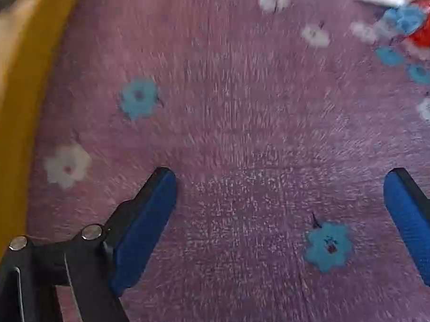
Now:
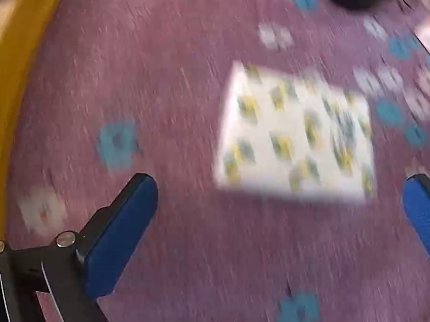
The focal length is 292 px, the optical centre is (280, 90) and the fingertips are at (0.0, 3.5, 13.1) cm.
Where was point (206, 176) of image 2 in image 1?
[223, 118]
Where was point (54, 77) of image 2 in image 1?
[78, 55]
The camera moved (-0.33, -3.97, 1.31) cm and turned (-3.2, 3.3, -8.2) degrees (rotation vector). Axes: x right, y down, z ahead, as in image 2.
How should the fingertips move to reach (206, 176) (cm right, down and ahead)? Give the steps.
Same point in image 1: (223, 118)
Lens distortion: small
With the camera's turn undone = (223, 118) rotated by (3.2, -3.3, 8.2) degrees = (203, 92)
Shift in y = 92 - 176 = -84 px
Pixels from centre = 92 - 90 = 2 px
Depth = (focal length * move down - pixels from centre * move ahead) / shift = (292 * (-3.97) - 2 * 1.31) / (-84) = (-1159.24 - 2.62) / (-84) = -1161.86 / (-84) = 13.8 cm
Right of the camera ≈ -3.7 cm
Down from the camera ≈ 4.3 cm
Offset = (right, down, depth) - fingertips = (-3.7, 4.3, 13.8) - (0.0, 3.5, 13.1) = (-3.7, 0.8, 0.7) cm
If I closed now, would that point be between the fingertips? maybe
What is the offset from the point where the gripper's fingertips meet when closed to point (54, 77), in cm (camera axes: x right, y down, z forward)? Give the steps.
Same point in image 1: (78, 55)
Lens distortion: too large to triangulate
Estimated depth ≈ 12.1 cm
Right of the camera ≈ -12.1 cm
Down from the camera ≈ -0.7 cm
Offset = (right, down, depth) - fingertips = (-12.1, -0.7, 12.1) - (0.0, 3.5, 13.1) = (-12.1, -4.2, -1.0) cm
If I closed now, would that point be between the fingertips? no
